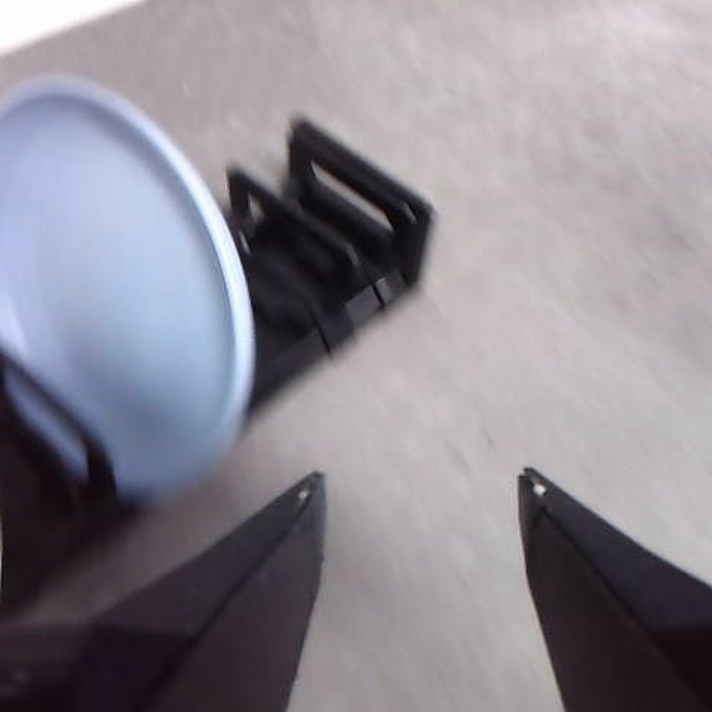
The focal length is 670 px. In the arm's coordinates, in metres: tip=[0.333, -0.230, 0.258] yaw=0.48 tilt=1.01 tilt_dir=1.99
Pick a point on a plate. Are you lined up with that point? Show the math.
Plate: at (103, 267)
Where the gripper would land if it went straight down: below the picture
Error right in the picture ≈ -0.147 m
Error up in the picture ≈ 0.180 m
Picture right, in the arm's axes = (cos(yaw), sin(yaw)) = (cos(0.48), sin(0.48)) = (0.887, 0.462)
Picture up, in the arm's axes = (-sin(yaw), cos(yaw)) = (-0.462, 0.887)
Move = error right * picture right + error up * picture up = -0.147 * (0.887, 0.462) + 0.180 * (-0.462, 0.887) = (-0.214, 0.092) m
Goal = tip + move = (0.333, -0.230) + (-0.214, 0.092) = (0.119, -0.138) m
Length of the move = sqrt((-0.214)^2 + 0.092^2) = 0.233 m
Lined up (within 0.02 m)? 0.233 >= 0.02, so no
